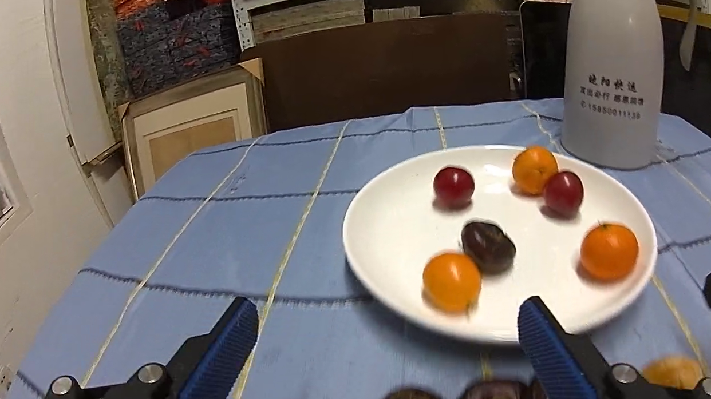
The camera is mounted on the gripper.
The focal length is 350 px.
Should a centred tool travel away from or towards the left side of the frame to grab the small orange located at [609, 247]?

away from

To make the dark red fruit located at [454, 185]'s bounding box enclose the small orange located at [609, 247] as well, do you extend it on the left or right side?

right

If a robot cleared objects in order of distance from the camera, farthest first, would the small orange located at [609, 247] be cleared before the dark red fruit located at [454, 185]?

no

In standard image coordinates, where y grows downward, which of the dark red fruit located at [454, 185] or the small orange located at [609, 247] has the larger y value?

the small orange

